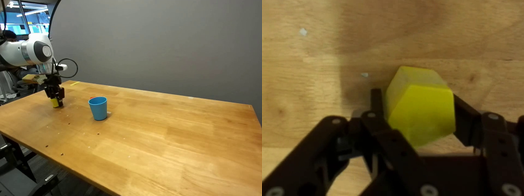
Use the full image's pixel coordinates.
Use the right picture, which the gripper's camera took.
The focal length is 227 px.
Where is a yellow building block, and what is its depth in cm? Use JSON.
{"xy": [422, 109], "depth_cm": 13.0}
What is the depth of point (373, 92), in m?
0.156
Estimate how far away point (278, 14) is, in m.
0.157
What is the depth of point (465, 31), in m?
0.154
